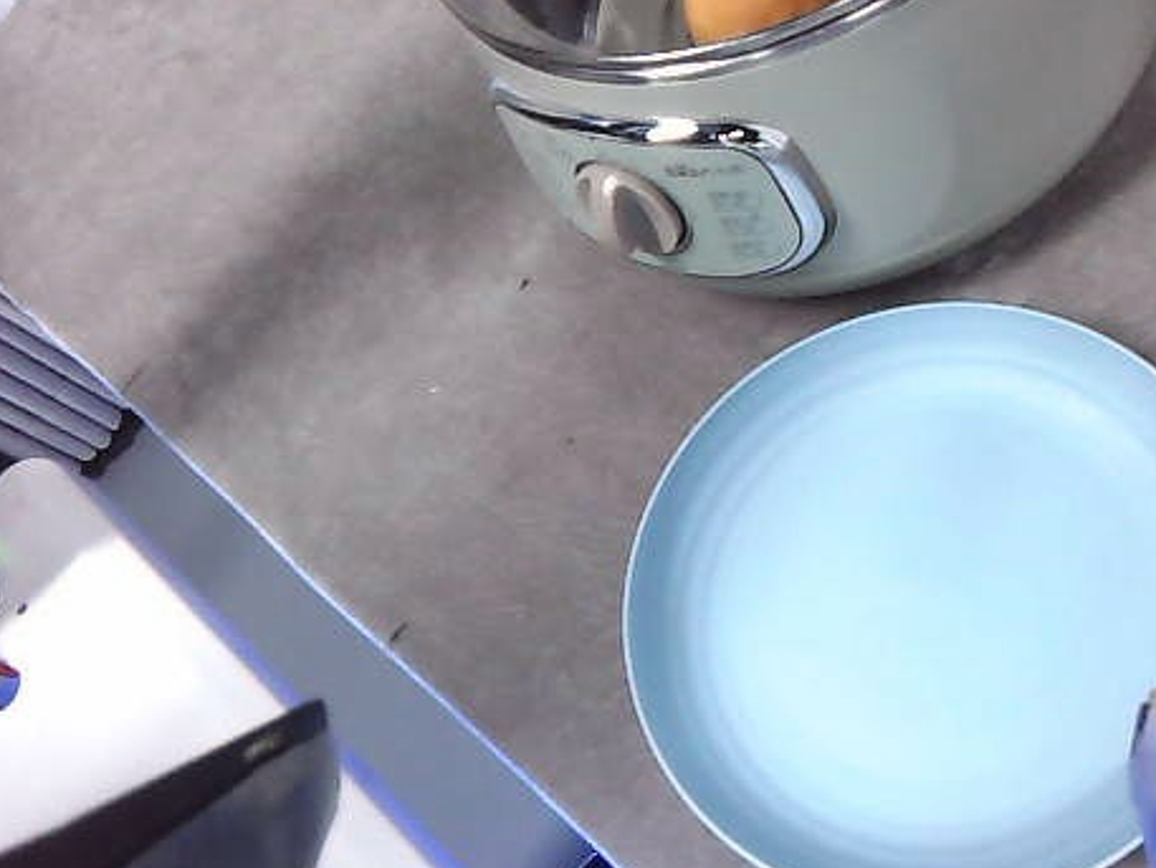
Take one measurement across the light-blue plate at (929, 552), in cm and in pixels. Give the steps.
Actual span: about 20.2 cm
Edge pixels: (738, 851), (1142, 361)
Span in pixels = sqrt((1142 - 738)^2 + (851 - 361)^2) = 635 px
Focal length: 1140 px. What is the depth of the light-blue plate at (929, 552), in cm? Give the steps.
Distance from the camera = focal length * actual span / span in pixels = 1140 * 20.2 / 635 = 36.3 cm
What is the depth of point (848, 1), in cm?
31.1
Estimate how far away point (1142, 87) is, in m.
0.432
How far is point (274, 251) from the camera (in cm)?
56.5
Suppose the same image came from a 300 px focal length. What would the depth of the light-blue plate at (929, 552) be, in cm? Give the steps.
Distance from the camera = focal length * actual span / span in pixels = 300 * 20.2 / 635 = 9.5 cm
